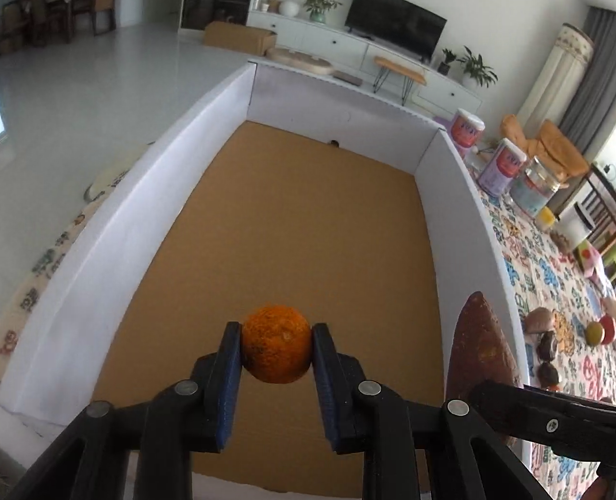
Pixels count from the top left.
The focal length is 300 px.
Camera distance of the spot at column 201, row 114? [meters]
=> About 0.245 meters
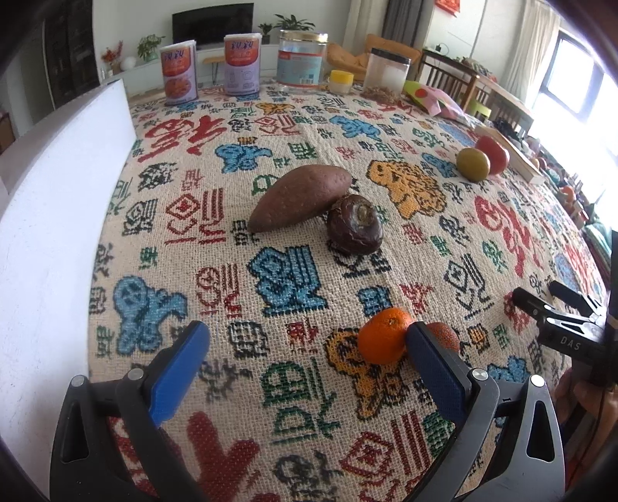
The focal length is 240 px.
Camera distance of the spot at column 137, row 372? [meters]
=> About 0.064 meters
